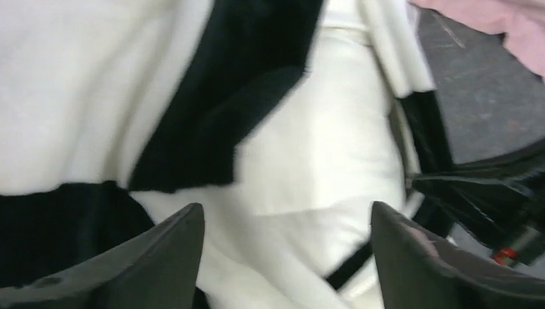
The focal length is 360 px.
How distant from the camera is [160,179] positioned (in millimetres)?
205

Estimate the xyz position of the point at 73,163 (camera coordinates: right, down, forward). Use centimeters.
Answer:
(-10.4, 0.5, 19.5)

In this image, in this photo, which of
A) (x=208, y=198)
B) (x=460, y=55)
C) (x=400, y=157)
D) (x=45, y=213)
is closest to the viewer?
(x=45, y=213)

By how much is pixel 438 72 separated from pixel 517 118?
0.16 meters

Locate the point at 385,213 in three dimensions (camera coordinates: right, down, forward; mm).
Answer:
(40, 21, 124)

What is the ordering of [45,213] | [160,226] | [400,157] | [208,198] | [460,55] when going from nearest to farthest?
1. [160,226]
2. [45,213]
3. [208,198]
4. [400,157]
5. [460,55]

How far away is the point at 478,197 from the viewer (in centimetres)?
26.4

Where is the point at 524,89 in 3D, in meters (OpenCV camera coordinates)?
(0.368, -0.095, 0.512)

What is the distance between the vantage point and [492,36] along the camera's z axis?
494mm

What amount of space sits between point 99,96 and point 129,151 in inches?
1.34

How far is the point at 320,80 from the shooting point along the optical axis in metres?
0.25

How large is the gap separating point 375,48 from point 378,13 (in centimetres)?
2.5

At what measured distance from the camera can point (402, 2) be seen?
0.876ft

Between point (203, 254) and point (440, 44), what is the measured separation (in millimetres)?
398

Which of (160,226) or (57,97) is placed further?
(57,97)

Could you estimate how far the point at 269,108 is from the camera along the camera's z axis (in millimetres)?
216

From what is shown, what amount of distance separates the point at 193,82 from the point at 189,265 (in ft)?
0.38

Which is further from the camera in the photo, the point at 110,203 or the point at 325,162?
the point at 325,162

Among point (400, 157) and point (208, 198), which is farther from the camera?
point (400, 157)

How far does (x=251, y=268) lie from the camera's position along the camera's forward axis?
21.9 centimetres

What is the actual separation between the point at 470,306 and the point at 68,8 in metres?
0.23

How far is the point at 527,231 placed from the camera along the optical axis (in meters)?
0.23

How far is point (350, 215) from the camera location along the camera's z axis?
25.5cm
